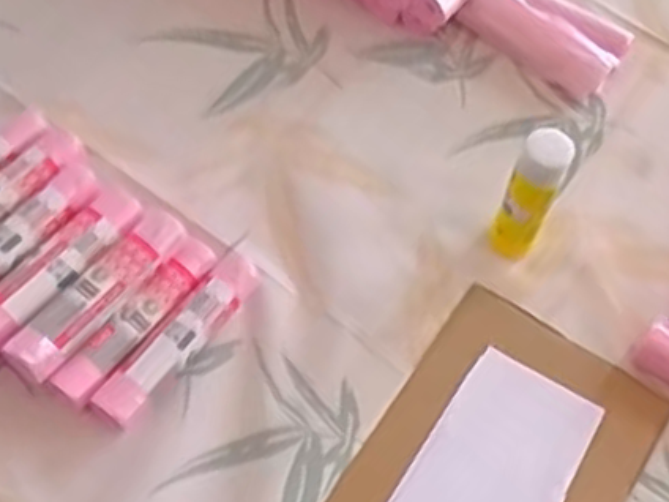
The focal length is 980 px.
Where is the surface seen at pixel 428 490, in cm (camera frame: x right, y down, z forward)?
(5.2, 13.3, 54.2)

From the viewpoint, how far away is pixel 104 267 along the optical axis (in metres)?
0.552

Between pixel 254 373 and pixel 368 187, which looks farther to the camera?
pixel 368 187

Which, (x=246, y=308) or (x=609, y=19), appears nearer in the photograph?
(x=246, y=308)

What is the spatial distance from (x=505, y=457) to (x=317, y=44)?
0.315m

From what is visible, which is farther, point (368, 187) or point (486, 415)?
point (368, 187)

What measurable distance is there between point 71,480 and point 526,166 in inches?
12.04

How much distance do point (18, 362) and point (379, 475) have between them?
206mm

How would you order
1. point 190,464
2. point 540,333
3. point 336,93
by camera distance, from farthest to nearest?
point 336,93, point 540,333, point 190,464

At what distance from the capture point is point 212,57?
684 millimetres

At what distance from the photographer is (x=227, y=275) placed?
1.896 feet

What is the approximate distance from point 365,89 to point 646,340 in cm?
25.2

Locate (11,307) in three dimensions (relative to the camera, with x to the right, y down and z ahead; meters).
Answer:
(-0.177, 0.031, 0.538)

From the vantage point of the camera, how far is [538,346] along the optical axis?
58.9cm

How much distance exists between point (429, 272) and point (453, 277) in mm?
15

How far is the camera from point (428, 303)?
1.968 feet

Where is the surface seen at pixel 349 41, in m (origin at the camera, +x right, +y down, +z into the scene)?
(0.011, -0.148, 0.692)

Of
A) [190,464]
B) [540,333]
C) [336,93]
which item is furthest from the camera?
[336,93]

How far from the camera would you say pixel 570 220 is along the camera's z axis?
24.66 inches

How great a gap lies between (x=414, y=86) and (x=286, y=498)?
0.978 ft

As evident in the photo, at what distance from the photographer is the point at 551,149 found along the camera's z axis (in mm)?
542

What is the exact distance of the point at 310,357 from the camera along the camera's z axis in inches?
22.72

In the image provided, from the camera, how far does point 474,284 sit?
608 millimetres
